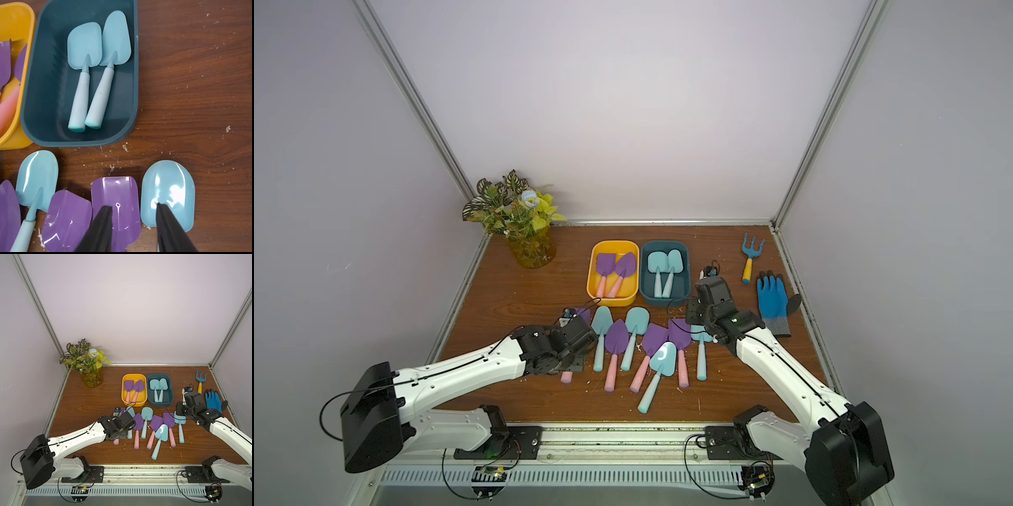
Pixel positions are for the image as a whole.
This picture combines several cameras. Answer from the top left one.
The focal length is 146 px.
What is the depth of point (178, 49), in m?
0.271
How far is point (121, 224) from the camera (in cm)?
20.6
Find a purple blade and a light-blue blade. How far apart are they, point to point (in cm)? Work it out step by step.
Purple blade: pixel (117, 198), depth ≈ 20.9 cm
Light-blue blade: pixel (169, 189), depth ≈ 20.5 cm
Difference across the image ≈ 7.4 cm
Depth difference = 20.9 − 20.5 = 0.4 cm
Distance = √(difference across the image² + depth difference²) = √(7.4² + 0.4²) = 7.4 cm
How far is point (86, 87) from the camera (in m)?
0.261
